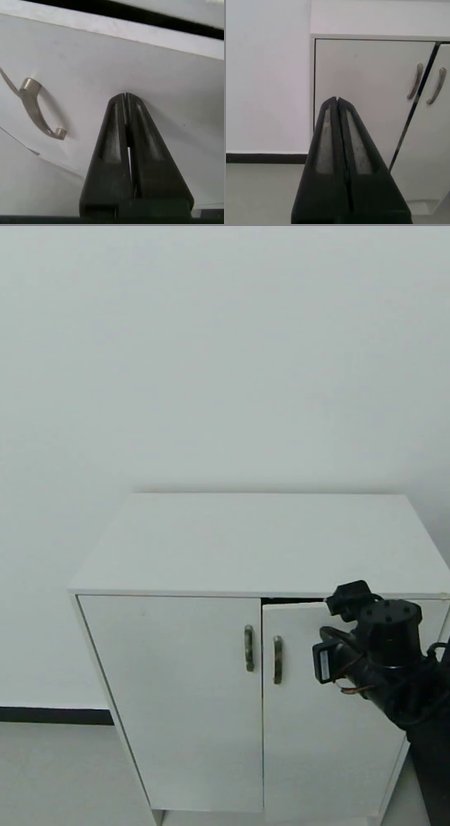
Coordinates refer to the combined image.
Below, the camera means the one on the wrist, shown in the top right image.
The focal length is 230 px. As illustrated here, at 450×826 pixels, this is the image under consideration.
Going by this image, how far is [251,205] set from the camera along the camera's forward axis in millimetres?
979

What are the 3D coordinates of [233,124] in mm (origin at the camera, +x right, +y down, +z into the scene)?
(-468, 57, 966)

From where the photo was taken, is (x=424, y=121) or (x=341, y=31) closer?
(x=341, y=31)

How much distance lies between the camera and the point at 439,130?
2.209 feet

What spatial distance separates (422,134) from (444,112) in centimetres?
9.2

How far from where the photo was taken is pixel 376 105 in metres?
0.587

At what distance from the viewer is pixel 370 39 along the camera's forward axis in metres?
0.468

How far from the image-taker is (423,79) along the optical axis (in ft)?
1.830

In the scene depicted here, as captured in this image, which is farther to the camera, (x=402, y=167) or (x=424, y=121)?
(x=402, y=167)

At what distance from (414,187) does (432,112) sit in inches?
15.16

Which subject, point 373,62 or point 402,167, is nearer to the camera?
point 373,62

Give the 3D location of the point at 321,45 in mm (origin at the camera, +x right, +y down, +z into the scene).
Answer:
(-34, -135, 458)

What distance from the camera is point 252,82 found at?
2.758ft

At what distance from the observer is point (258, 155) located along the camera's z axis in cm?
109.7

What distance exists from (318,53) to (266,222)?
80.5 centimetres

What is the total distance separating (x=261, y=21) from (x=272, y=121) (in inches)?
17.23

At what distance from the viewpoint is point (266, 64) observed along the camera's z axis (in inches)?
31.53
